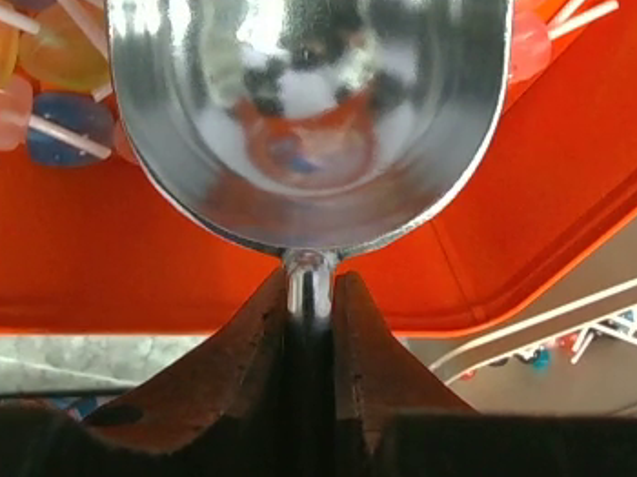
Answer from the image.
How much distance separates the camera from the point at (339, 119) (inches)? 4.5 inches
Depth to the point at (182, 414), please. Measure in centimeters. 7.2 centimeters
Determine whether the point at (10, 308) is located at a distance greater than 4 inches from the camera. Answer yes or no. yes
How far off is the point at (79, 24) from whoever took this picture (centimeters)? 15.9 centimeters
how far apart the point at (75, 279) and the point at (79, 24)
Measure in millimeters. 62 millimeters
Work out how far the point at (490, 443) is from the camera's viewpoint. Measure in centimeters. 3.3 centimeters
